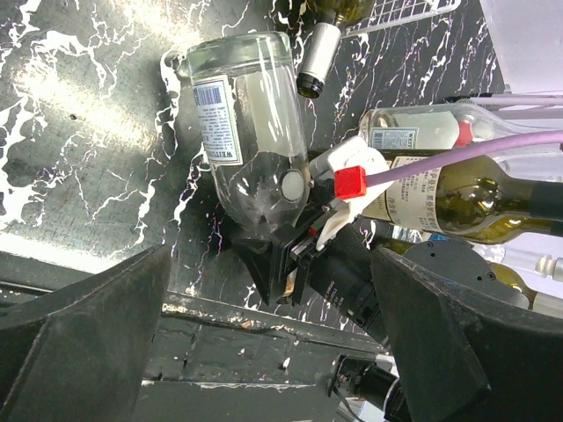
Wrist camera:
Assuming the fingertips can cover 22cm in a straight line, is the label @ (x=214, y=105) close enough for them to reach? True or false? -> true
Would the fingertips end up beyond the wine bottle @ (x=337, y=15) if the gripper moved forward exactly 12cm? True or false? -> false
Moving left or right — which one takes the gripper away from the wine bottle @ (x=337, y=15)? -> left
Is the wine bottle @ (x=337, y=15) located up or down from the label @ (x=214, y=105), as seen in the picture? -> up
